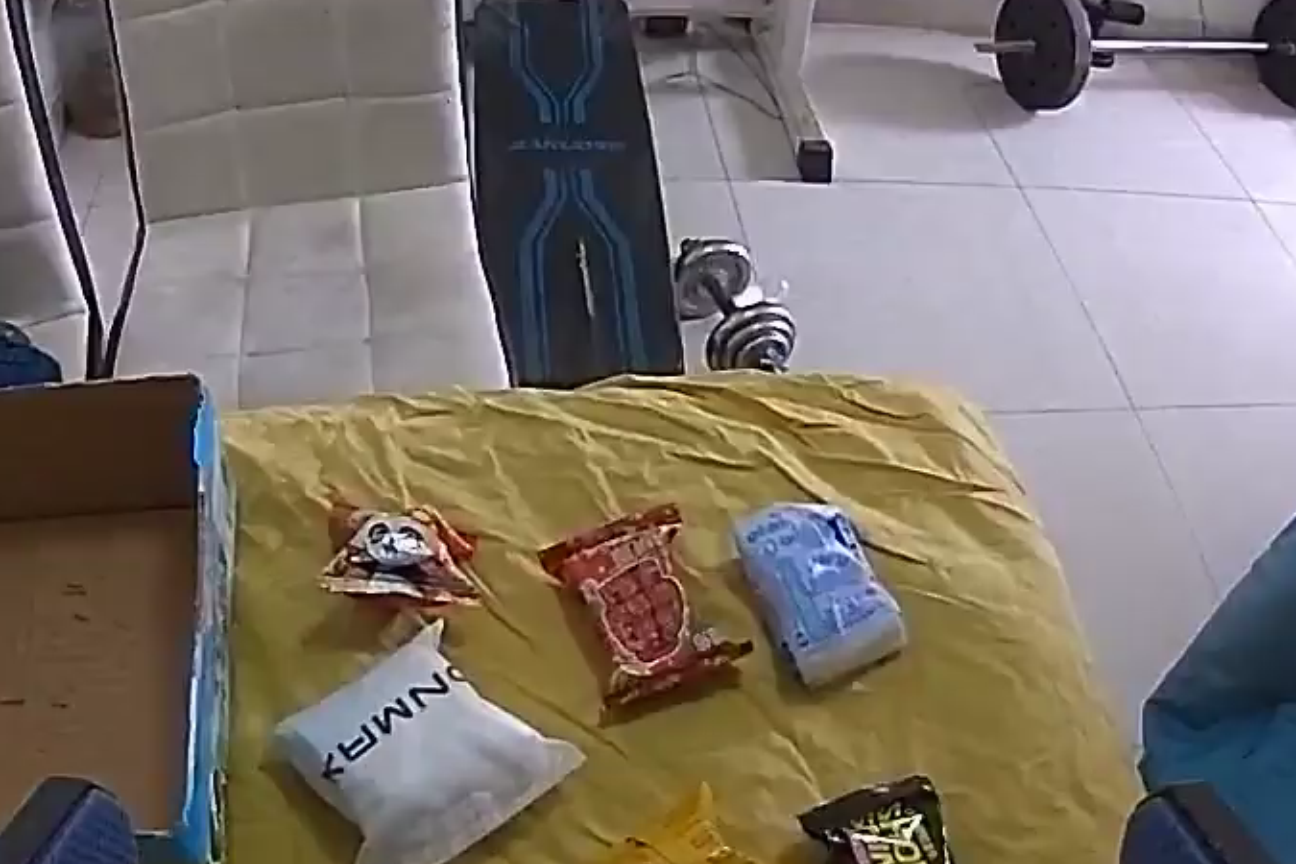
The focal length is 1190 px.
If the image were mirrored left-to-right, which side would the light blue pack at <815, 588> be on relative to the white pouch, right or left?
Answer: Left.
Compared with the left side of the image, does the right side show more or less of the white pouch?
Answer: Less.
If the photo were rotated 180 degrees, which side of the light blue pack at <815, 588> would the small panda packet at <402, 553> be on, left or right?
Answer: Right.
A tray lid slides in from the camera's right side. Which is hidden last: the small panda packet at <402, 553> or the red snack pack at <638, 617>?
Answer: The small panda packet.
